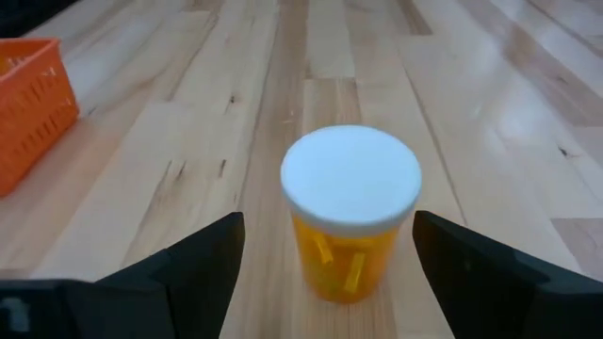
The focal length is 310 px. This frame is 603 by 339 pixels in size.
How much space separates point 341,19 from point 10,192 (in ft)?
1.11

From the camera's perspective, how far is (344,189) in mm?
88

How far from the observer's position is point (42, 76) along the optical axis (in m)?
0.20

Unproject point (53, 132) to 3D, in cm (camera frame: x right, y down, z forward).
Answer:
(-17.9, -2.9, 21.6)

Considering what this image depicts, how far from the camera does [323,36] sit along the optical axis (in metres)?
0.32

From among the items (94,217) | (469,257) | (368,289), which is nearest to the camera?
(469,257)

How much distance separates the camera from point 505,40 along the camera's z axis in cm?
29.6

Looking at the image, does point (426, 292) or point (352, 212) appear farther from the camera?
point (426, 292)

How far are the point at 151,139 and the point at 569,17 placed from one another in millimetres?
429

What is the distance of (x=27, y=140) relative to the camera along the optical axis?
19.5 cm

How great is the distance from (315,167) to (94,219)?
147 millimetres

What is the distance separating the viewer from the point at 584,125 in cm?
20.3

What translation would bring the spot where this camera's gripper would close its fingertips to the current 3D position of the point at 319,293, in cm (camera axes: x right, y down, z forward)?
(-0.3, 3.3, 2.3)

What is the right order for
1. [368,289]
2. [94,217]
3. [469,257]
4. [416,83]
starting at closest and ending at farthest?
[469,257] → [368,289] → [94,217] → [416,83]

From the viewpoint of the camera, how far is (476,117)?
0.22m

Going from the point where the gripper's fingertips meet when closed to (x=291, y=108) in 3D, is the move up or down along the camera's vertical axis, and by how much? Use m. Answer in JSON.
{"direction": "up", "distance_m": 0.069}

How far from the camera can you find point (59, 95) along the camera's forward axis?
21.8cm

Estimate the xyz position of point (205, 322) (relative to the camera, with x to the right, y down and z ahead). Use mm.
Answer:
(-25, 38, 76)

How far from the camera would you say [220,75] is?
0.28m

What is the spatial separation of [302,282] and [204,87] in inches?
7.73

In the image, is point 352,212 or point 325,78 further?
point 325,78

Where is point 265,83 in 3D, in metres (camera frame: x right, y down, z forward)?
(-0.034, -0.078, 0.265)

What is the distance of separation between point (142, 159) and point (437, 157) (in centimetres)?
19.3

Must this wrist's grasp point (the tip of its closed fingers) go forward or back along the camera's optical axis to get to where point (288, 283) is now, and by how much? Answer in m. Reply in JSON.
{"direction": "forward", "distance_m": 0.031}

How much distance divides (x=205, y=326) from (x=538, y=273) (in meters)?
0.08

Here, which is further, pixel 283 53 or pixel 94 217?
pixel 283 53

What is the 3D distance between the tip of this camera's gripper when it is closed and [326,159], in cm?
2.7
